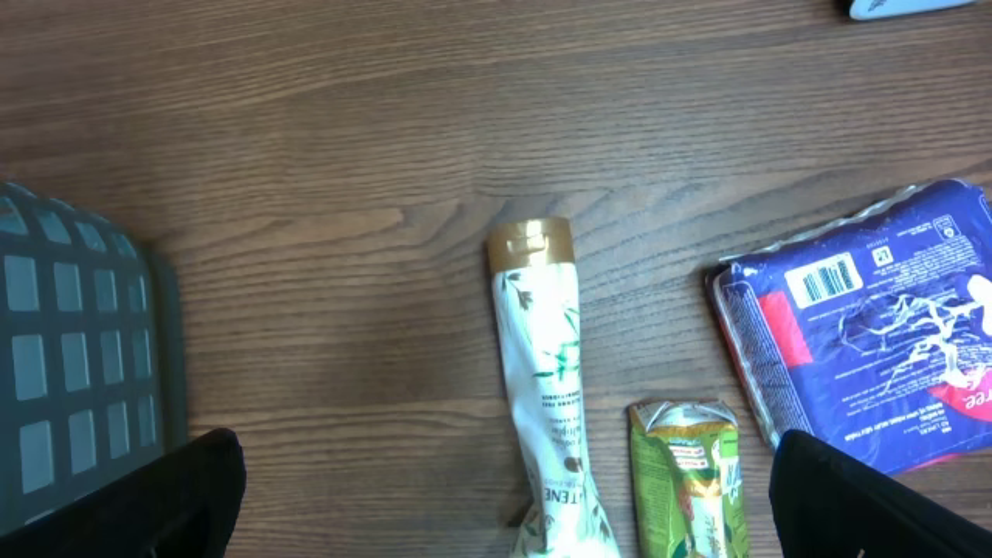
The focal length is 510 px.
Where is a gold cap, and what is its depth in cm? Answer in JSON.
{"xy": [529, 242], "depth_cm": 26.8}
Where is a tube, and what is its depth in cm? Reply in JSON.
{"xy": [566, 529], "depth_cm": 24.8}
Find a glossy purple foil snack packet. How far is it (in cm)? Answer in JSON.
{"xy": [853, 307], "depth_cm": 24.3}
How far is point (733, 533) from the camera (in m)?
0.254
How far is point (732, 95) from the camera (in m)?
0.311
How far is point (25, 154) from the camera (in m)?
0.344
